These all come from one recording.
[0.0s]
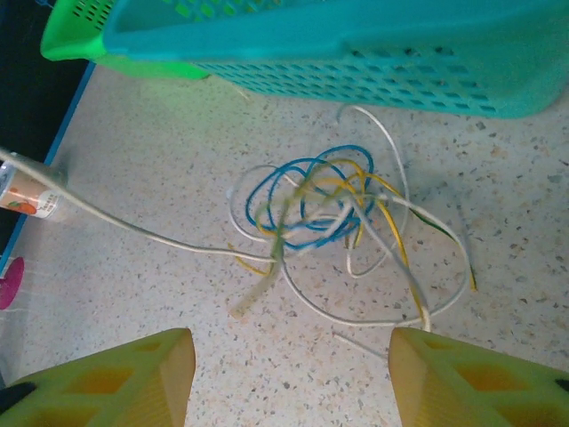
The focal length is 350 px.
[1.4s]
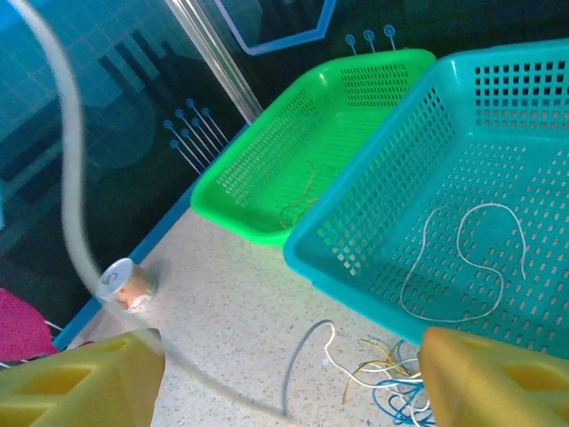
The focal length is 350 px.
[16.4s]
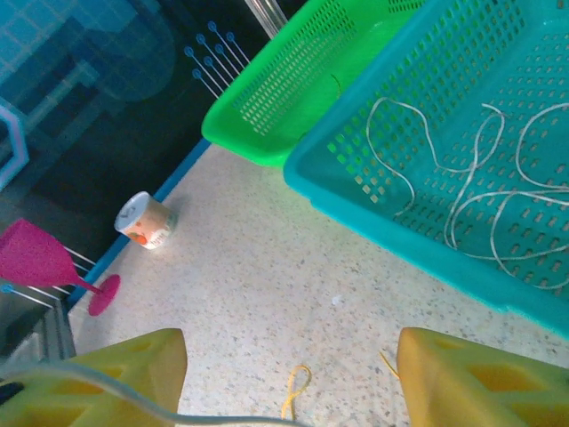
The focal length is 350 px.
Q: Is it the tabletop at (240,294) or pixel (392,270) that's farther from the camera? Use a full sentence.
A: Of the two, the tabletop at (240,294) and pixel (392,270), the farther is the tabletop at (240,294).
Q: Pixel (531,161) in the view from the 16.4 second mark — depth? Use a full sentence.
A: Pixel (531,161) in the view from the 16.4 second mark is at a depth of 27.9 cm.
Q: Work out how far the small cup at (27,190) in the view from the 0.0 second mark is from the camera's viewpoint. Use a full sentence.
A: Along the camera's viewing axis, the small cup at (27,190) in the view from the 0.0 second mark is 44.2 cm out.
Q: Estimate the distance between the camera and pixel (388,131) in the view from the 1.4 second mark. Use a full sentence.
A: As far as I can tell, pixel (388,131) in the view from the 1.4 second mark is 40.1 cm from the camera.
